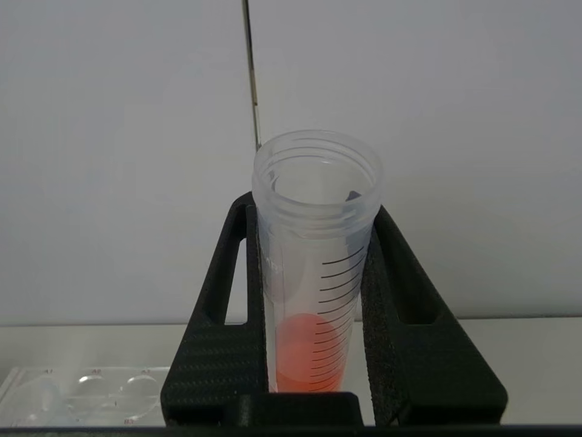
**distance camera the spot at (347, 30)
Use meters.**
0.253 m

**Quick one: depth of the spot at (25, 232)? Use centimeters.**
34.6 cm

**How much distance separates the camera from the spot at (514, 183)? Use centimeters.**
32.5 cm

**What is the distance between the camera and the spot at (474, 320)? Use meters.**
0.407 m

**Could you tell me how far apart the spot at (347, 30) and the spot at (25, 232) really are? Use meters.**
0.324 m

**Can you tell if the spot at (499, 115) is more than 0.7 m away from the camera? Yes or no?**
no

